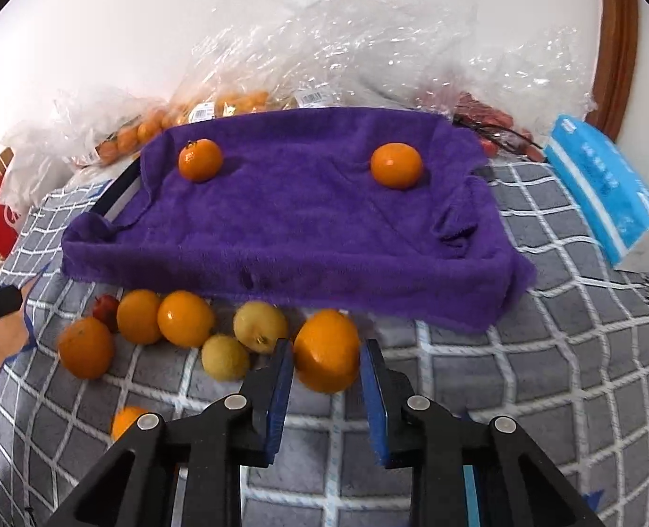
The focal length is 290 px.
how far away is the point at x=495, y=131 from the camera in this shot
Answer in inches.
10.2 in
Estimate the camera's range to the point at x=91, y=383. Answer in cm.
13.3 cm
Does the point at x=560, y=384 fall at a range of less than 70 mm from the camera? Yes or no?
no
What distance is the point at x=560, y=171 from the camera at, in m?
0.207 m
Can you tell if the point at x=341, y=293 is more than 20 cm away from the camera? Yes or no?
no
